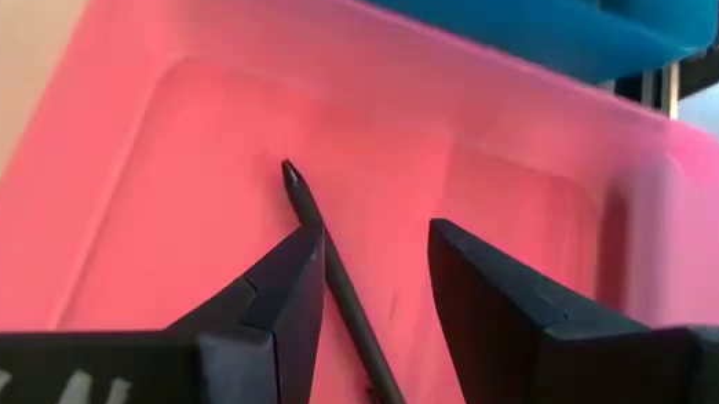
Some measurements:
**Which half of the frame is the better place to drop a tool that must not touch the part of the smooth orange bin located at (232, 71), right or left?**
Right

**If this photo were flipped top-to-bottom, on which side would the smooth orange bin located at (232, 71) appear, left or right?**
Left

